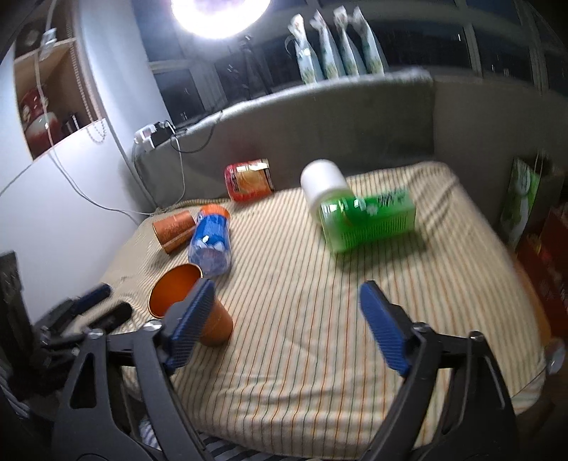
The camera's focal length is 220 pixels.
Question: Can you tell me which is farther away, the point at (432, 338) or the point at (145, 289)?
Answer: The point at (145, 289)

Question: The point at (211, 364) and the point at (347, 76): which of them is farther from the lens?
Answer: The point at (347, 76)

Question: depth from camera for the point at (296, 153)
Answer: 470mm

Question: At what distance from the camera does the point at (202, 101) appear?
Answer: 1079mm

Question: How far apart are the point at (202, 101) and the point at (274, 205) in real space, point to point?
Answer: 1053mm

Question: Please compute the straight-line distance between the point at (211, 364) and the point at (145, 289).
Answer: 229mm

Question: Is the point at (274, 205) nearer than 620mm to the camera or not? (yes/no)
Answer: Yes

